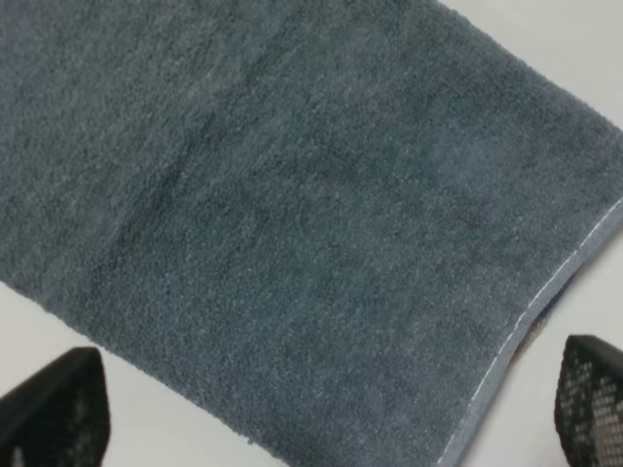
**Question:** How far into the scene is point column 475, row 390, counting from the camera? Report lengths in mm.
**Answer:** approximately 226 mm

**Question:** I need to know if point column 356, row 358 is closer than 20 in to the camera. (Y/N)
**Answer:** Y

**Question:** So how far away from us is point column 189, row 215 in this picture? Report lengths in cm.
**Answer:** approximately 22.1 cm

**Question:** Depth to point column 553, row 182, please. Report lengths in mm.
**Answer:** approximately 227 mm

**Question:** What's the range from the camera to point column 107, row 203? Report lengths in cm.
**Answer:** approximately 21.9 cm

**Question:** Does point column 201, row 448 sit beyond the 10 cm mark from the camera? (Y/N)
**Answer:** Y

